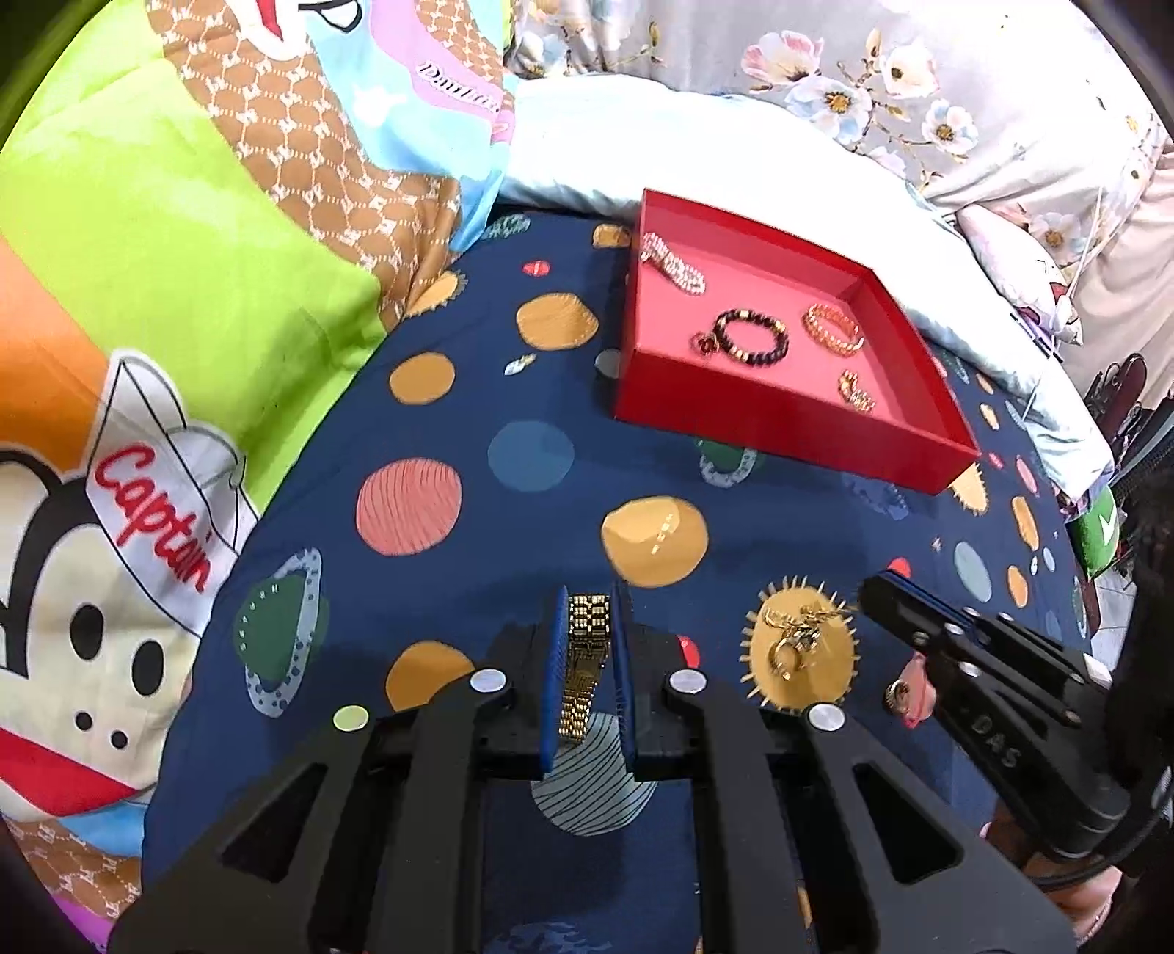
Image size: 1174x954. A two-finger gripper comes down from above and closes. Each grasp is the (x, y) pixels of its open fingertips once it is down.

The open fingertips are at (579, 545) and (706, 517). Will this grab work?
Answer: Yes

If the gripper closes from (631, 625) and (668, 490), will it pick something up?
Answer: No

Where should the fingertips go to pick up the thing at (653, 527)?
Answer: [[558, 556], [726, 521]]

